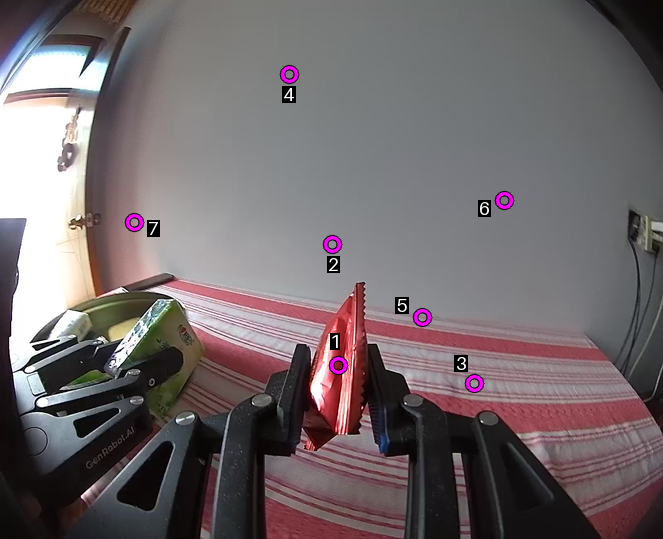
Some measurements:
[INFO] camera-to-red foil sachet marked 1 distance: 9.6cm.
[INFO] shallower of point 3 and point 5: Point 3.
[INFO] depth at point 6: 35.4cm.
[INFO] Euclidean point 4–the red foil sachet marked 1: 50.7cm.
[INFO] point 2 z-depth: 44.2cm.
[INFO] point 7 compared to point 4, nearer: Point 4.
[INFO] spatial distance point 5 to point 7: 75.0cm.
